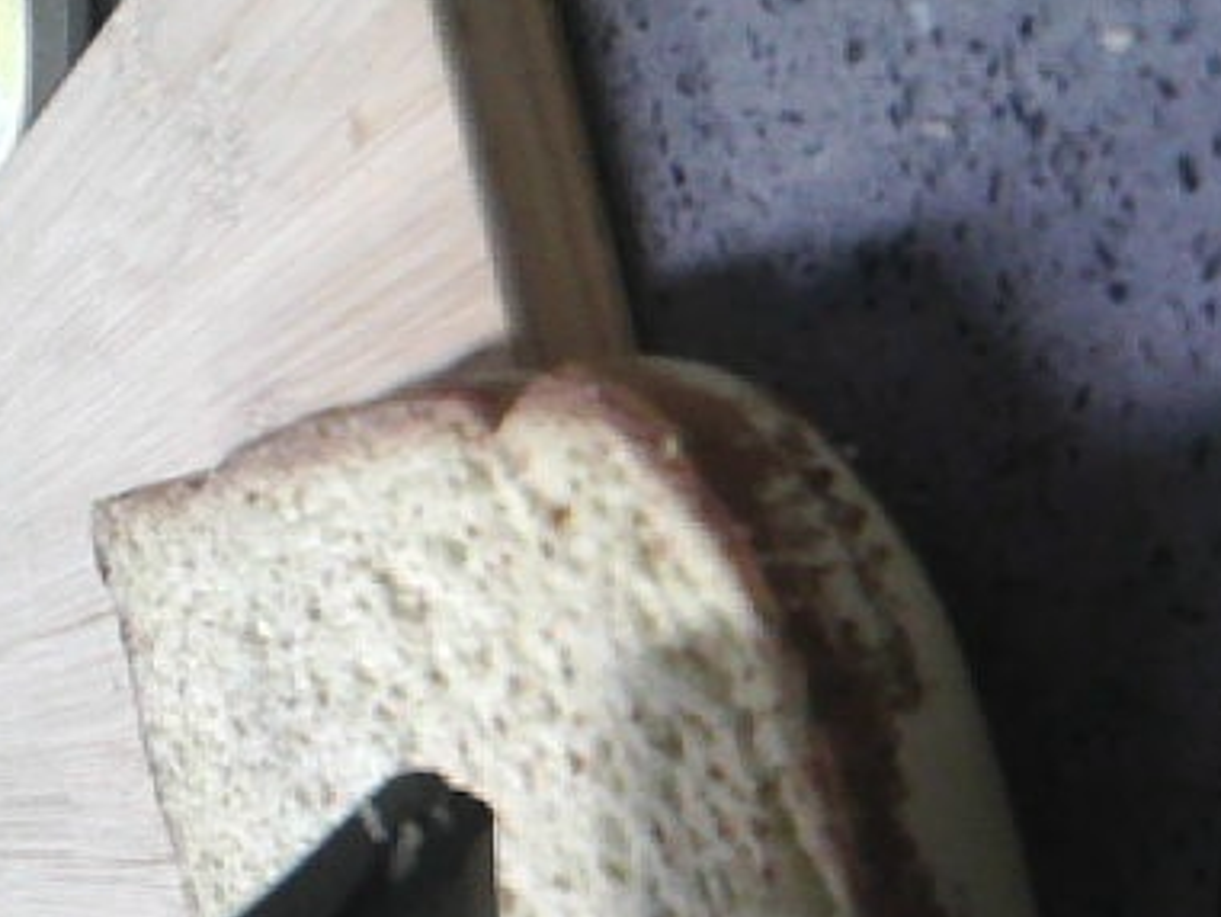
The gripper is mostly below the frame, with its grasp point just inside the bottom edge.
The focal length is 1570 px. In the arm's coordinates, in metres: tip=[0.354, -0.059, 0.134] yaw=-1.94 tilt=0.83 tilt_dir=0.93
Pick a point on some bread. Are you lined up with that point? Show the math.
Bread: pixel (616, 597)
Spot straight below the gripper: (866, 879)
Gap right in the image ≈ -0.025 m
Gap up in the image ≈ 0.017 m
Image right, in the arm's axes = (cos(yaw), sin(yaw)) = (cos(-1.94), sin(-1.94)) = (-0.361, -0.933)
Image up, in the arm's axes = (-sin(yaw), cos(yaw)) = (0.933, -0.361)
Move = gap right × image right + gap up × image up = -0.025 × (-0.361, -0.933) + 0.017 × (0.933, -0.361) = (0.025, 0.017) m
New position = tip + move = (0.354, -0.059) + (0.025, 0.017) = (0.379, -0.042) m
Length of the move = √(0.025² + 0.017²) = 0.030 m
Lined up (within 0.02 m)? 0.030 ≥ 0.02, so no
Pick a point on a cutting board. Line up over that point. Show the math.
Cutting board: pixel (302, 187)
Spot straight below the gripper: (866, 879)
Gap right in the image ≈ -0.114 m
Gap up in the image ≈ 0.053 m
Image right, in the arm's axes = (cos(yaw), sin(yaw)) = (cos(-1.94), sin(-1.94)) = (-0.361, -0.933)
Image up, in the arm's axes = (-sin(yaw), cos(yaw)) = (0.933, -0.361)
Move = gap right × image right + gap up × image up = -0.114 × (-0.361, -0.933) + 0.053 × (0.933, -0.361) = (0.091, 0.087) m
New position = tip + move = (0.354, -0.059) + (0.091, 0.087) = (0.445, 0.028) m
Length of the move = √(0.091² + 0.087²) = 0.126 m
Lined up to begin with (within 0.02 m)? 0.126 ≥ 0.02, so no
